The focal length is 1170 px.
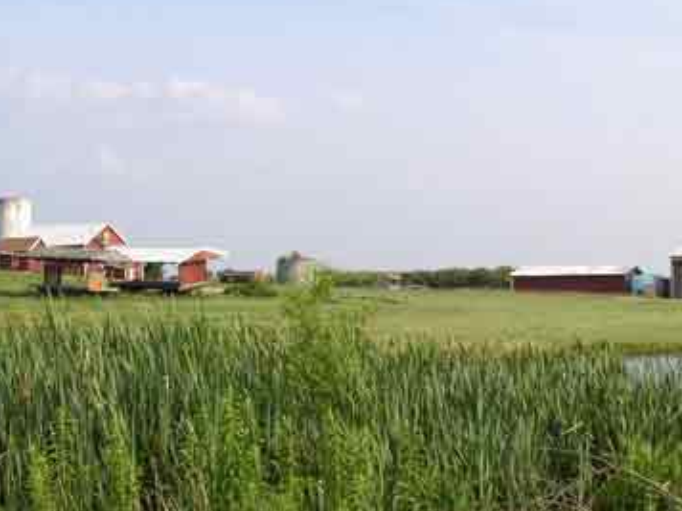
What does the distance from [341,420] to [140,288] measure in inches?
1484

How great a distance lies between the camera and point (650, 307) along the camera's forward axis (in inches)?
2119

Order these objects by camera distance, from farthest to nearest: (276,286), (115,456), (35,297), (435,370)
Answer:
(276,286) → (35,297) → (435,370) → (115,456)

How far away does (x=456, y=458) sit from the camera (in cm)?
751

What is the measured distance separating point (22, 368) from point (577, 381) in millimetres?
4699

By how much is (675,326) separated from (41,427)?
3508 centimetres

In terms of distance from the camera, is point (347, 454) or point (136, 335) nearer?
point (347, 454)

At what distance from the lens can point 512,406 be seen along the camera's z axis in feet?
28.7

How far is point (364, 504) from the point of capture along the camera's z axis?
20.0ft

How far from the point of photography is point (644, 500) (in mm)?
7521

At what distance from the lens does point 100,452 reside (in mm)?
7252

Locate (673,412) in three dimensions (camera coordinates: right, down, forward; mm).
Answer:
(2824, 1333, 9764)

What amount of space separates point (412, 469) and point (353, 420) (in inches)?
30.3

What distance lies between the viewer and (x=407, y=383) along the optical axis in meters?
8.64

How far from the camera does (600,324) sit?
1552 inches

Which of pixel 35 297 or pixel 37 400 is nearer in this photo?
pixel 37 400

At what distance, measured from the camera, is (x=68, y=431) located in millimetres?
6713

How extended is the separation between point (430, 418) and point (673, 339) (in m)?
26.3

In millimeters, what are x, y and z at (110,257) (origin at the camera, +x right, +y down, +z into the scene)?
(-9110, 92, 46516)

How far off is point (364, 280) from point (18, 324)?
59.0 m

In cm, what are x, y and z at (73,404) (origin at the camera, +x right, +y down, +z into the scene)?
(-163, 91, 714)

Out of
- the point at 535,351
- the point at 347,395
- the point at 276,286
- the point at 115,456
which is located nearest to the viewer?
the point at 115,456

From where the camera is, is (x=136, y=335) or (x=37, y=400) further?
(x=136, y=335)
